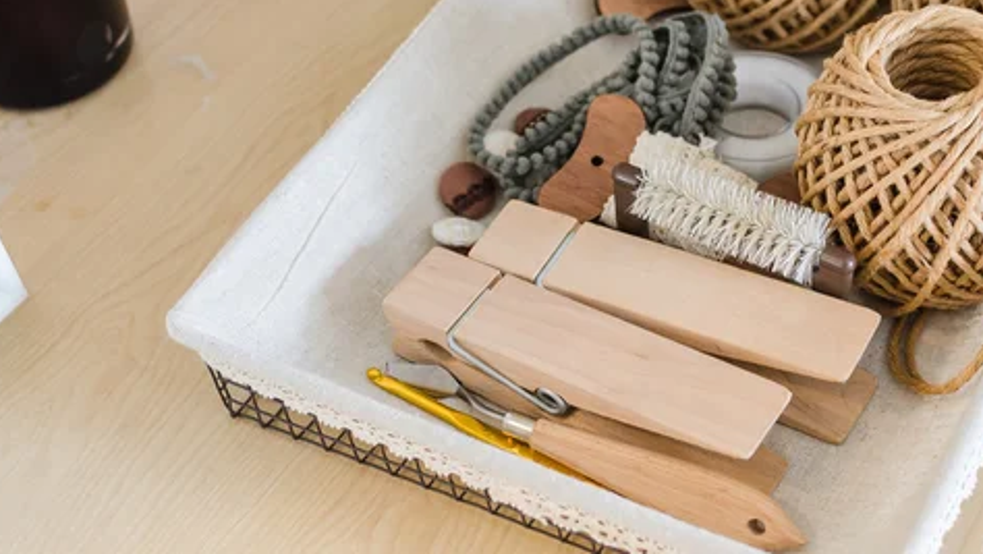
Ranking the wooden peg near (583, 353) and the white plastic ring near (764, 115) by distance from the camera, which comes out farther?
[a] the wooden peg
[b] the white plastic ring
[b]
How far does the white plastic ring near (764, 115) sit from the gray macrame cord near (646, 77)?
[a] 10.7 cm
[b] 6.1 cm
[b]
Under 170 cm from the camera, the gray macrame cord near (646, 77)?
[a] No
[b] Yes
[b]
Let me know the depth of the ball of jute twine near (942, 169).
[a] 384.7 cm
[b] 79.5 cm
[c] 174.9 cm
[b]
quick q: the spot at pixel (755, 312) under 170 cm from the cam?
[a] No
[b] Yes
[b]
